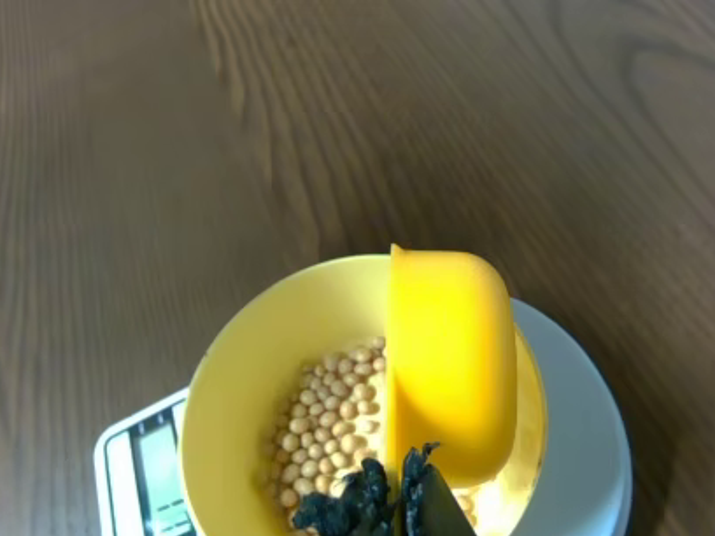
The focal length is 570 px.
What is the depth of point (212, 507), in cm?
18.3
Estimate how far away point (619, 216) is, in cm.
30.1
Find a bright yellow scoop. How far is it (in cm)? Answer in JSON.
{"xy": [451, 338], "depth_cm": 12.5}
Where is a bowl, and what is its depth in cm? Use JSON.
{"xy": [319, 312], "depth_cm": 22.5}
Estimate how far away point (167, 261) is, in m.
0.34
